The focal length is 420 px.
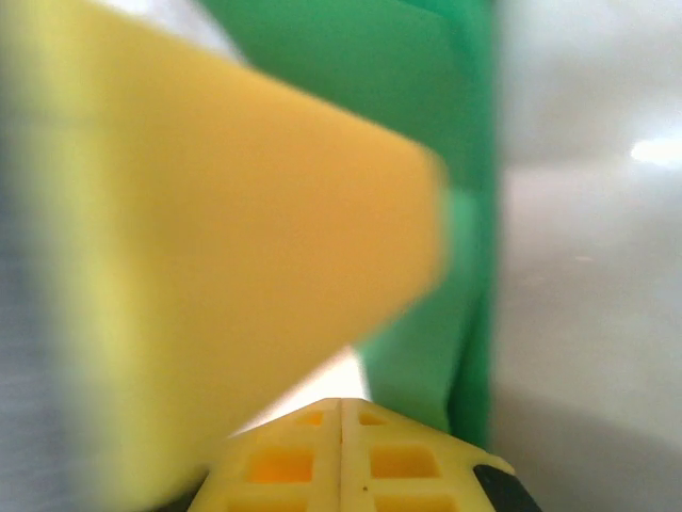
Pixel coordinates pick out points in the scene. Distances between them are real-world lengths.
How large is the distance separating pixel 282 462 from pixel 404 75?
7.1 centimetres

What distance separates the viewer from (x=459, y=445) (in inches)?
2.71

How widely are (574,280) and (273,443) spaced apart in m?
0.054

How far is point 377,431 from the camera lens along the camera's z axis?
0.074 metres

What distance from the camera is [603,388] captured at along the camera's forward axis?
0.060 meters

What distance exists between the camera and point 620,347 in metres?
0.058

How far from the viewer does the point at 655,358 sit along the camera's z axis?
0.055 metres

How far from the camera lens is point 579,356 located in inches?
2.44

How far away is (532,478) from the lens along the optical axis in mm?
71

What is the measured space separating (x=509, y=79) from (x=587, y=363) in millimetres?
44

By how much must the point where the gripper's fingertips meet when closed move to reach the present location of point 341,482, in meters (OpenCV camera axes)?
(-0.001, -0.004, -0.035)

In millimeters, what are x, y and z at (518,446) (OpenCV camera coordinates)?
(31, 32, 72)

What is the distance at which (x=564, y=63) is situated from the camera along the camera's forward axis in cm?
5.7

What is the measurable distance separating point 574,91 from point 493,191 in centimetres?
1.8

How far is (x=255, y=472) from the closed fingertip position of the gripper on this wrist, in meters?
0.029

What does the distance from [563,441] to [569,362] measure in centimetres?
1.3

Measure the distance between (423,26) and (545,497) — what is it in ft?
0.270

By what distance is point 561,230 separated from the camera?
0.061m

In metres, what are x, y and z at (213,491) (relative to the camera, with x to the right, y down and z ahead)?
(-0.017, 0.031, 0.057)

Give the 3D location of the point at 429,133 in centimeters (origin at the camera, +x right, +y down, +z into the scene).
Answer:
(1.6, -2.2, 7.4)

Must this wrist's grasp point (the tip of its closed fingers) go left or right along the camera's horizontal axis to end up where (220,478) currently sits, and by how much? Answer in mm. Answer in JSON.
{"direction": "left", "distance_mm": 18}
